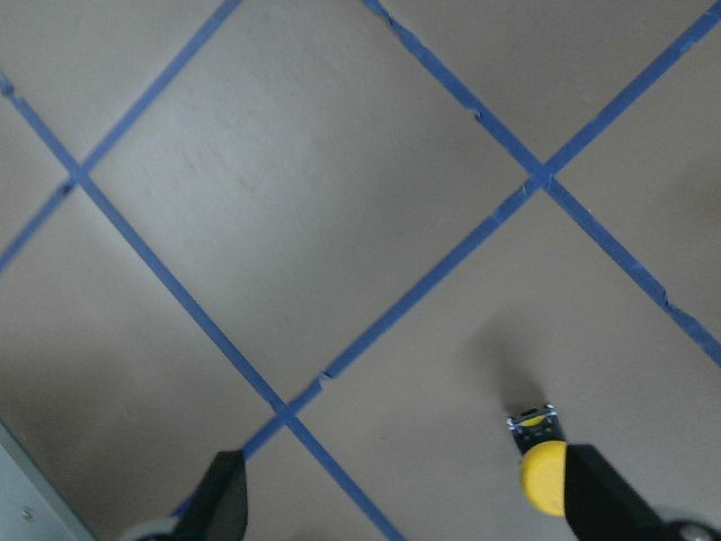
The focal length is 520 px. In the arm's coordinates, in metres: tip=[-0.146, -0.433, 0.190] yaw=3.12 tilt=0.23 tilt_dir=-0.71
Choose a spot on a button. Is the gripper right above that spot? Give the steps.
Button: at (541, 469)
Where the gripper would land: (433, 364)
Gap right in the image: about 0.061 m
Gap up in the image: about -0.053 m
Image right, in the arm's axes = (cos(yaw), sin(yaw)) = (cos(3.12), sin(3.12)) = (-1.000, 0.022)
Image up, in the arm's axes = (-sin(yaw), cos(yaw)) = (-0.022, -1.000)
Move = gap right * image right + gap up * image up = 0.061 * (-1.000, 0.022) + (-0.053) * (-0.022, -1.000) = (-0.060, 0.054) m
Target = tip + move = (-0.146, -0.433) + (-0.060, 0.054) = (-0.206, -0.379) m
Length of the move = sqrt((-0.060)^2 + 0.054^2) = 0.081 m
Lined up (within 0.02 m)? 0.081 >= 0.02, so no
